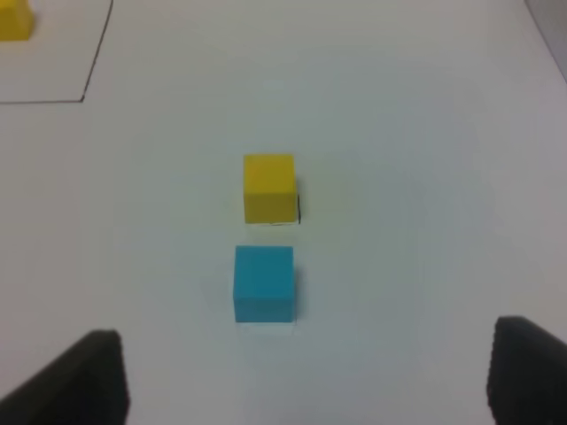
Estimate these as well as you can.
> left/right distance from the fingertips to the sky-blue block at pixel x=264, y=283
It comes to 0.9 cm to the left.
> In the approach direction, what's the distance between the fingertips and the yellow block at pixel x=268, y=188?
The yellow block at pixel x=268, y=188: 18.2 cm.
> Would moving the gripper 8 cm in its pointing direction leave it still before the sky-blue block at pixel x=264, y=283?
Yes
